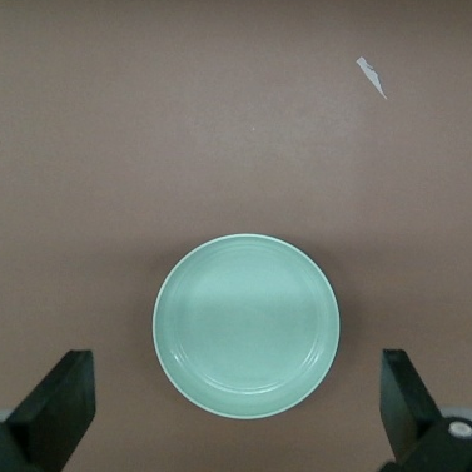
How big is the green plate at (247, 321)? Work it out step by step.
True size ≈ 19.9 cm
Opposite edges: (153, 326), (338, 326)
Size in the image = 338 - 153 = 185 px
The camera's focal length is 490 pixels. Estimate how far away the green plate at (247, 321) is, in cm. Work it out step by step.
Distance from the camera = focal length · true size / size in the image = 490 · 19.9 / 185 = 52.7 cm
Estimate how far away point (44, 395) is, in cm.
12.1
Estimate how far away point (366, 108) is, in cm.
54.4
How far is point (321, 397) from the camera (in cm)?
54.0
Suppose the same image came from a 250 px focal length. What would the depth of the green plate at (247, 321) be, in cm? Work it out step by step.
Distance from the camera = focal length · true size / size in the image = 250 · 19.9 / 185 = 26.9 cm
